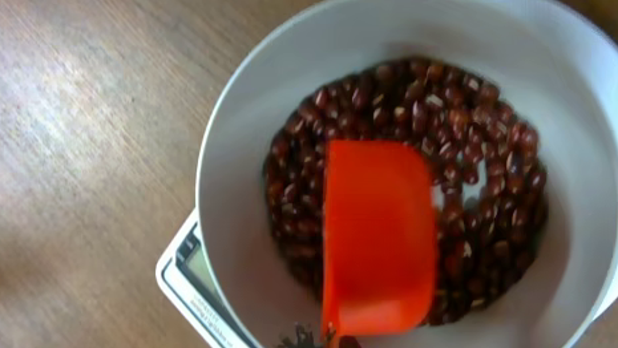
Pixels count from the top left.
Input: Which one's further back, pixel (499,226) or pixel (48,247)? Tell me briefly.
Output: I think pixel (48,247).
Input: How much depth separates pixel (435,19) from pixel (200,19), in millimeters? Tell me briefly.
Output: 111 mm, approximately.
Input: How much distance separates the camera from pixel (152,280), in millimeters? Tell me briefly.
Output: About 258 mm.
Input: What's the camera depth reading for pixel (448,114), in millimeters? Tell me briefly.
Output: It's about 143 mm away.
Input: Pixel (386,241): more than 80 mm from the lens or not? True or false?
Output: True
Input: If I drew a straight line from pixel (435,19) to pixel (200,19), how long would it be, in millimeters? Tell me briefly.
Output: Best guess: 149 mm.
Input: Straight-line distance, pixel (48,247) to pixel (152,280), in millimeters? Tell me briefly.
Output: approx 83 mm
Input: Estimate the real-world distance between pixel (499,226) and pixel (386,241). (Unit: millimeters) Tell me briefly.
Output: ~58 mm
